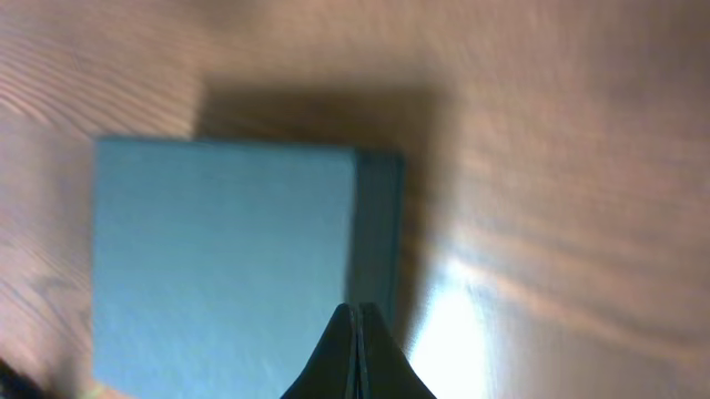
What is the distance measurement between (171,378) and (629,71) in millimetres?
332

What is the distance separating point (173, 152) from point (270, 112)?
90mm

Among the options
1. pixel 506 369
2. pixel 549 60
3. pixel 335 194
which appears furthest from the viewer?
pixel 506 369

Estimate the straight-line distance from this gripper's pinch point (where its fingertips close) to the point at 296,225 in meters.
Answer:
0.10

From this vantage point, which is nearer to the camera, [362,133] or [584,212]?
[584,212]

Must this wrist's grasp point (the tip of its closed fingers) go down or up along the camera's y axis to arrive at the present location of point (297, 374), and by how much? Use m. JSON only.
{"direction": "down", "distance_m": 0.062}

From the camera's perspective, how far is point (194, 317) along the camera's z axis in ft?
0.74

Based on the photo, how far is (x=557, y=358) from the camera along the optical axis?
0.22m

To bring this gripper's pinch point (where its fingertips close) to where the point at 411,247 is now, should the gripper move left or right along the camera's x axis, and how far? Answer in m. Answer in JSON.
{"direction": "right", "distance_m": 0.041}

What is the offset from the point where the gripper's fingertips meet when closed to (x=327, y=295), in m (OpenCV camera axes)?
(-0.012, 0.015, 0.089)

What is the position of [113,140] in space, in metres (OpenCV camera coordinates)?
(-0.160, -0.039, 0.240)

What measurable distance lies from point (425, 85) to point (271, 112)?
0.12m

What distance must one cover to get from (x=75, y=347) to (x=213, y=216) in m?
0.40

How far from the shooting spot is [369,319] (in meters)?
0.08

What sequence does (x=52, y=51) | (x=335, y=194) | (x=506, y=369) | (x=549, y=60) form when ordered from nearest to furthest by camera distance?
(x=335, y=194)
(x=549, y=60)
(x=506, y=369)
(x=52, y=51)

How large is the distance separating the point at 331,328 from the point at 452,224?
6.81 inches

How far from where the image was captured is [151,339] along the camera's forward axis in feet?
0.80

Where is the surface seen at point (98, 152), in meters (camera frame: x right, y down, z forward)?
(-0.176, -0.032, 0.248)

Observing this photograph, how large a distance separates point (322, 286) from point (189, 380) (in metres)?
0.13

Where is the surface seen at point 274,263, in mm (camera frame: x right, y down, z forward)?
(-42, 35, 196)

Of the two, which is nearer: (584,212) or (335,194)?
(335,194)

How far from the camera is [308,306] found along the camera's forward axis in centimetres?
19.0

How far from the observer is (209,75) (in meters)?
0.31

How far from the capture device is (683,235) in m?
0.19

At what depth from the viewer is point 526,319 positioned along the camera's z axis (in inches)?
8.86

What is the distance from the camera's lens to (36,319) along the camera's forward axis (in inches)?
19.02
